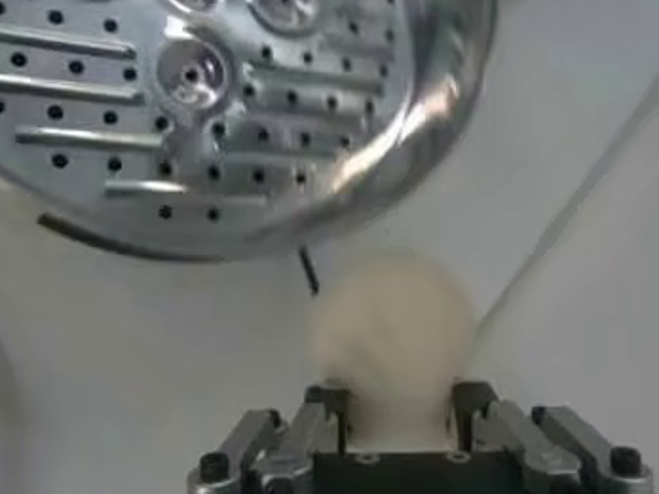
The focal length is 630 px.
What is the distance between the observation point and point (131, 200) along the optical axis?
319 millimetres

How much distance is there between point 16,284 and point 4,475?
0.12 metres

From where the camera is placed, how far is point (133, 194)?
32.0 cm

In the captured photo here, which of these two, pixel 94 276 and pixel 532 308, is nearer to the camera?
pixel 94 276

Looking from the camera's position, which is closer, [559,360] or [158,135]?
[158,135]

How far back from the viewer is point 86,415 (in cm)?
43.9

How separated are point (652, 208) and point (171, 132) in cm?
41.8

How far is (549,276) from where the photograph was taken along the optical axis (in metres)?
0.57

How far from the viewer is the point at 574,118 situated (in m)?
0.63

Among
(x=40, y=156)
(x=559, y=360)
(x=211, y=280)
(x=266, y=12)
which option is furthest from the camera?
(x=559, y=360)

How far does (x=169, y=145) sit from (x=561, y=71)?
1.479ft

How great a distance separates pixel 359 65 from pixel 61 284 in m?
0.25

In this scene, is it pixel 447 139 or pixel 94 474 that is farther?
pixel 94 474

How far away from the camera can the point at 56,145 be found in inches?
12.06

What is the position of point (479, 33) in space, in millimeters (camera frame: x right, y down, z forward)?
(82, -116, 335)

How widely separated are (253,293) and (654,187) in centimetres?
37.0

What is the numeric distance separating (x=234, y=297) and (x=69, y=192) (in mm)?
194

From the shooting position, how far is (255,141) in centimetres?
34.7

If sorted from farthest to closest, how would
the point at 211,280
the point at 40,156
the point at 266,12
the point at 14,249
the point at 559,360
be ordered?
the point at 559,360, the point at 211,280, the point at 14,249, the point at 266,12, the point at 40,156

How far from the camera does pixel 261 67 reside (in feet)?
1.14

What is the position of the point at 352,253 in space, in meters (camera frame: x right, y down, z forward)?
(0.020, 0.006, 0.525)

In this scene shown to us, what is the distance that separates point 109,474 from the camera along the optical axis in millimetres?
443

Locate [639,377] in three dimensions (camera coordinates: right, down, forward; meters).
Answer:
(0.271, 0.114, 0.527)
